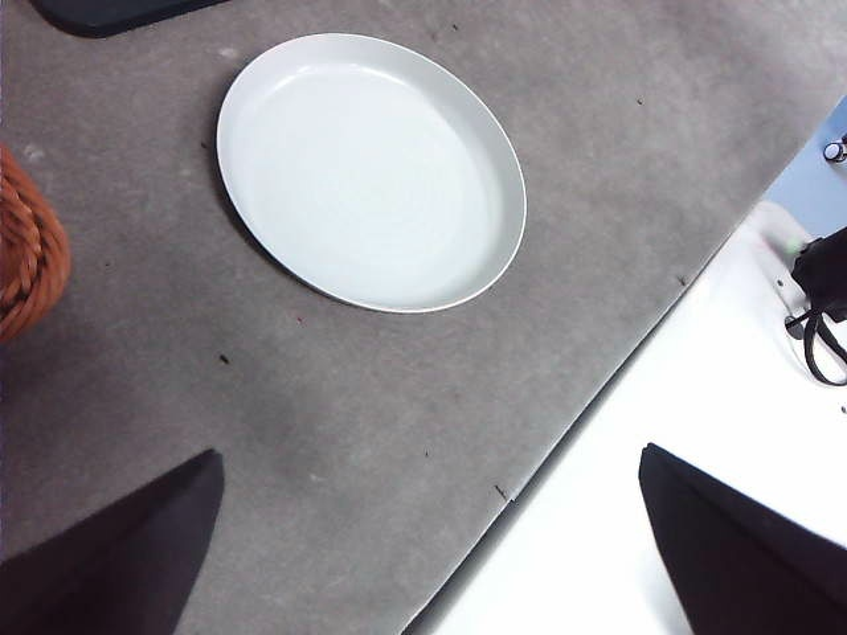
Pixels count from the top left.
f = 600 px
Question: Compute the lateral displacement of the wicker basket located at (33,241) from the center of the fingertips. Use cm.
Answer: Left 14.6 cm

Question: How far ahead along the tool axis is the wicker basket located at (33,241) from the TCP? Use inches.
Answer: 4.3 in

